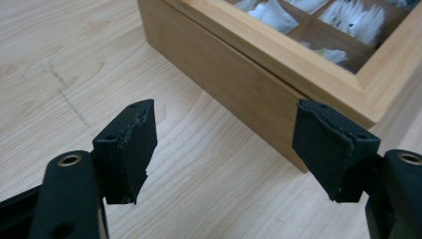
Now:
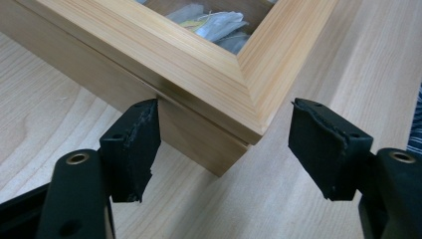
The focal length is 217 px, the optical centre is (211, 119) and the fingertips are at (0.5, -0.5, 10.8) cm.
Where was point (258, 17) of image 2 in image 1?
[358, 56]
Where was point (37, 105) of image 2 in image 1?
[173, 97]
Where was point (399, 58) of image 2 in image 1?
out of view
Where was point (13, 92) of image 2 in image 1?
[158, 86]
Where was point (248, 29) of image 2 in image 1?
[347, 63]
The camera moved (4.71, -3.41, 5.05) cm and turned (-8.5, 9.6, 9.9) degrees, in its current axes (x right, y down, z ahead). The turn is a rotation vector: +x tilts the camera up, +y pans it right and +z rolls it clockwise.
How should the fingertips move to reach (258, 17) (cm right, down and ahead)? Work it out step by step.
Same point in image 1: (358, 56)
Lens distortion: small
Without the rotation = (358, 56) rotated by (8.5, -9.6, -9.9) degrees = (302, 6)
Shift in x = 302 − 258 = 44 px
Pixels from centre = 302 − 211 = 91 px
Depth = (focal length × move right − pixels from centre × move ahead) / shift = (217 × 4.71 − 91 × 5.05) / 44 = (1022.07 − 459.55) / 44 = 562.52 / 44 = 12.8 cm
Right of the camera = (x − centre x) × depth / focal length = (258 − 211) × 12.8 / 217 = 2.8 cm
Down from the camera = (y − centre y) × depth / focal length = (17 − 119) × 12.8 / 217 = -6.0 cm
Offset = (right, down, depth) − fingertips = (2.8, -6.0, 12.8) − (0.5, -0.5, 10.8) = (2.3, -5.5, 2.0) cm
Would closing now pinch that exact spot? no
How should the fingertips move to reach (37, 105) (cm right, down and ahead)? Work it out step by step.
Same point in image 1: (173, 97)
Lens distortion: small
Without the rotation = (173, 97) rotated by (8.5, -9.6, -9.9) degrees = (126, 73)
Shift in x = 126 − 37 = 89 px
Pixels from centre = 126 − 211 = -85 px
Depth = (focal length × move right − pixels from centre × move ahead) / shift = (217 × 4.71 − (-85) × 5.05) / 89 = (1022.07 − (-429.25)) / 89 = 1451.32 / 89 = 16.3 cm
Right of the camera = (x − centre x) × depth / focal length = (37 − 211) × 16.3 / 217 = -13.1 cm
Down from the camera = (y − centre y) × depth / focal length = (105 − 119) × 16.3 / 217 = -1.1 cm
Offset = (right, down, depth) − fingertips = (-13.1, -1.1, 16.3) − (0.5, -0.5, 10.8) = (-13.6, -0.6, 5.5) cm
Would closing now pinch that exact spot? no
